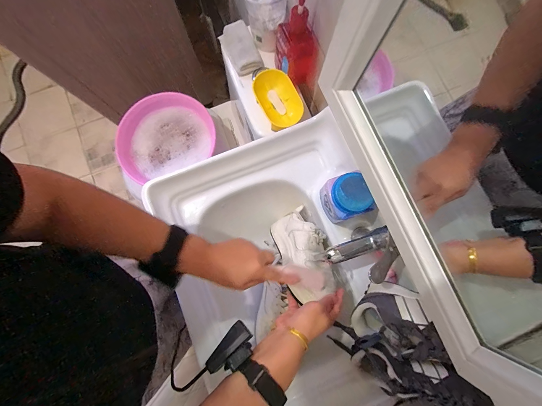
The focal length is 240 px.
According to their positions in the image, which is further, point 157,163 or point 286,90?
point 157,163

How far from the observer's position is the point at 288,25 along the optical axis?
50.7 cm

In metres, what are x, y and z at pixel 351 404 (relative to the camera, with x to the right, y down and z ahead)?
(0.159, 0.400, 0.476)

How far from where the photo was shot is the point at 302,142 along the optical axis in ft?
1.89

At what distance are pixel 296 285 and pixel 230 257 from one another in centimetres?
15.5

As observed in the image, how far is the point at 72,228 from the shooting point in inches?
12.48

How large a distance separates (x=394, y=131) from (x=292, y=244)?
40.0 centimetres

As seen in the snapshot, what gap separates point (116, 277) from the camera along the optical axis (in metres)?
0.42

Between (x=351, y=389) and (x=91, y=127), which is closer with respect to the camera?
(x=351, y=389)

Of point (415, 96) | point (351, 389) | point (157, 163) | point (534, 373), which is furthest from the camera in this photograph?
point (157, 163)

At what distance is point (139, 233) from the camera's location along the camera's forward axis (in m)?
0.36

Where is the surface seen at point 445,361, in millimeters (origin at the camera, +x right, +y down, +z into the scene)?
(262, 238, 359)

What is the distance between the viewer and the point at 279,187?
59.5 cm

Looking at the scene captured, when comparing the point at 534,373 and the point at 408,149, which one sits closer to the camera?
the point at 534,373

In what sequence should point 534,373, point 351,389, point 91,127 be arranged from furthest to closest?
point 91,127
point 351,389
point 534,373

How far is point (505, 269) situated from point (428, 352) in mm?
170

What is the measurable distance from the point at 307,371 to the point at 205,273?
37.1 centimetres

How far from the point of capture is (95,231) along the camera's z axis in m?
0.33

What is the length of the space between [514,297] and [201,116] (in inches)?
39.16

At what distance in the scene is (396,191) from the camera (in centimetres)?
26.5

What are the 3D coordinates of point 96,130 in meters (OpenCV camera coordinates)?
(-1.105, -0.460, 1.519)

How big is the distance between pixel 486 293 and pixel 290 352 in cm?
54.3

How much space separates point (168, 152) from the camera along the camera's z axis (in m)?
0.84
